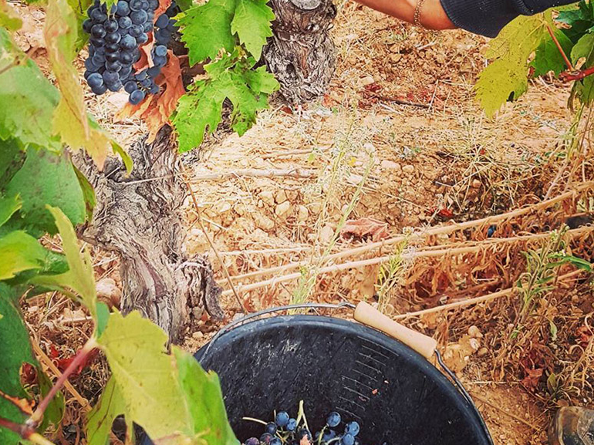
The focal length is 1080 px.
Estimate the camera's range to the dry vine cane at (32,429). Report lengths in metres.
Looks like 0.684 m.
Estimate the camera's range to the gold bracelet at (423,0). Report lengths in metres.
Looks like 1.399 m.
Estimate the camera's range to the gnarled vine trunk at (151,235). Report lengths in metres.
Looks like 1.526 m.
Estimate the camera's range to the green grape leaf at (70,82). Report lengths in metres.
Looks like 0.707 m.
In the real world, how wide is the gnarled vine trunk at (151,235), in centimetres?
roughly 13.5 cm
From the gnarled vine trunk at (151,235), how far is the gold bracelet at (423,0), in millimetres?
They're about 494 mm apart.
